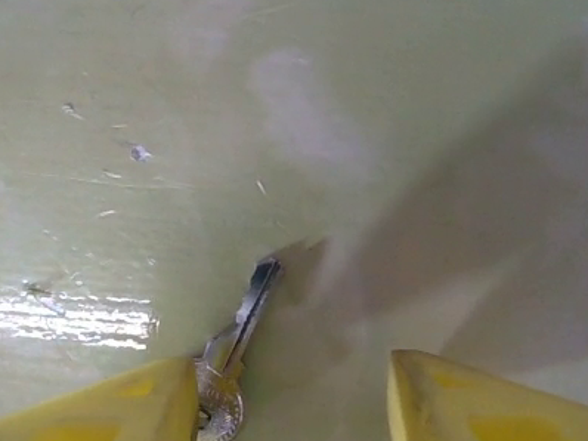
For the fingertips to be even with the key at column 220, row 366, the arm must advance 0.006m.
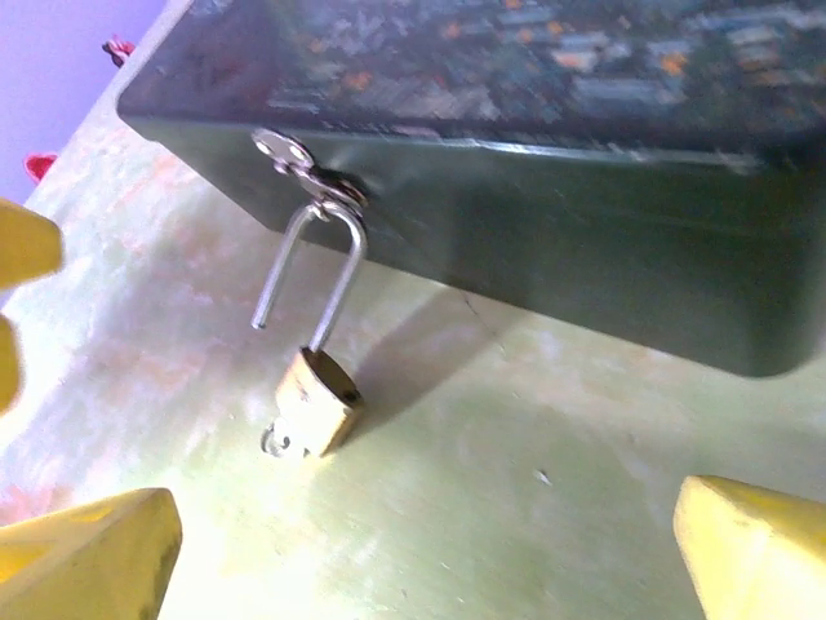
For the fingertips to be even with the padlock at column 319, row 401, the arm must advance 0.070m.
